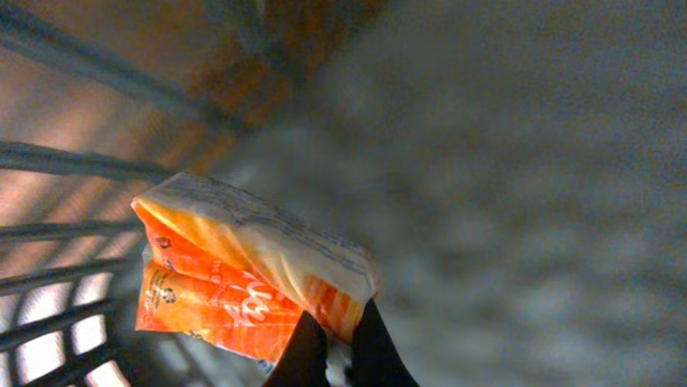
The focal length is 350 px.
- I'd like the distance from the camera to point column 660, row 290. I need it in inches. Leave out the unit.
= 6.4
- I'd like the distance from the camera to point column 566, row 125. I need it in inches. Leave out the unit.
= 6.6
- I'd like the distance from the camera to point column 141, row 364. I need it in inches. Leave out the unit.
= 7.7
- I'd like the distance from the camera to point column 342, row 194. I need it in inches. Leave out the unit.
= 7.2
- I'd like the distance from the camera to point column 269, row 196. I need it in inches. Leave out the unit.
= 7.5
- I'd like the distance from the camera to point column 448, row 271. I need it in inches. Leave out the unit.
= 7.0
